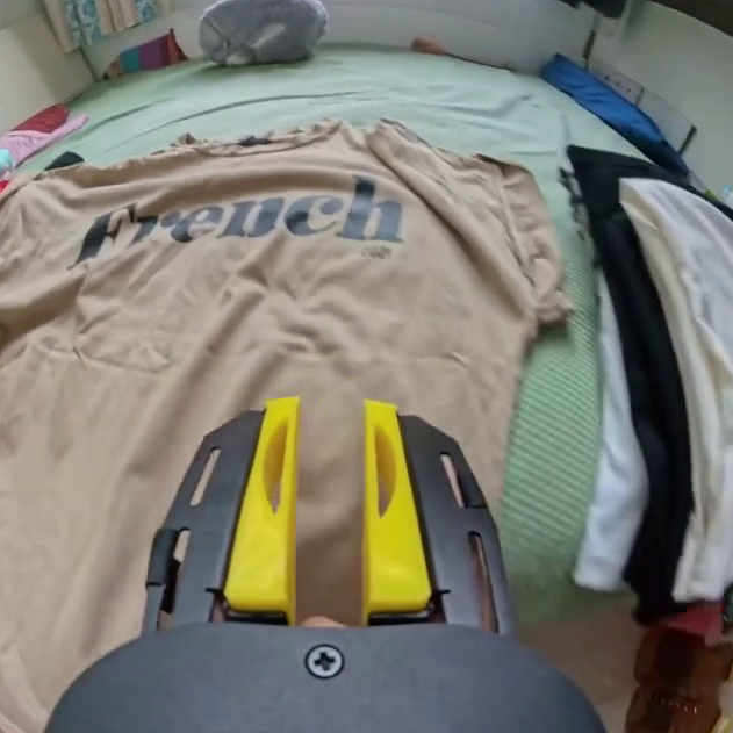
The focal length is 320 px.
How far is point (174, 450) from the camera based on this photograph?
7.29 inches

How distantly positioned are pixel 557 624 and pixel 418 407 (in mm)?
221

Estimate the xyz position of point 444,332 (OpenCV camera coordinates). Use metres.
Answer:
(0.056, -0.025, 0.232)

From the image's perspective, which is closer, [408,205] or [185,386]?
[185,386]

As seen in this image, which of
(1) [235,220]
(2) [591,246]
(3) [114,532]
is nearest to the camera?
(3) [114,532]

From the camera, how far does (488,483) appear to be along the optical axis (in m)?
0.183

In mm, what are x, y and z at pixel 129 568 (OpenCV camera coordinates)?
(-154, 127, 145)

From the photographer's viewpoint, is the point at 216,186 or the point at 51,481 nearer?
the point at 51,481

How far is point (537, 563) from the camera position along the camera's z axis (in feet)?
0.580

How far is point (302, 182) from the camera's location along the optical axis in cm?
32.4

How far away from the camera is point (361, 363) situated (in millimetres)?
218

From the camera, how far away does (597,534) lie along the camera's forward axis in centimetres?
17.1

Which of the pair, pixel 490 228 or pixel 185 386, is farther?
pixel 490 228

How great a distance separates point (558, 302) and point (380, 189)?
20.3 centimetres

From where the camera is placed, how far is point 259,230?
0.286 m

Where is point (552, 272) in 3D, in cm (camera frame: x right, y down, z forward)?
(16.5, -8.7, 26.0)

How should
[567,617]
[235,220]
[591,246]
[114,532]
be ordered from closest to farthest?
[114,532]
[567,617]
[591,246]
[235,220]

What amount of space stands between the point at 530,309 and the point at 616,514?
0.161 m

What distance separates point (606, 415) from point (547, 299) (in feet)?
0.340

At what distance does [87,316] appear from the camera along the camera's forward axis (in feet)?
0.774

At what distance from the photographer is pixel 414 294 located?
0.816 ft

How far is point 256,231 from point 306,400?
0.183 meters

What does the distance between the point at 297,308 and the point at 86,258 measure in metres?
0.276
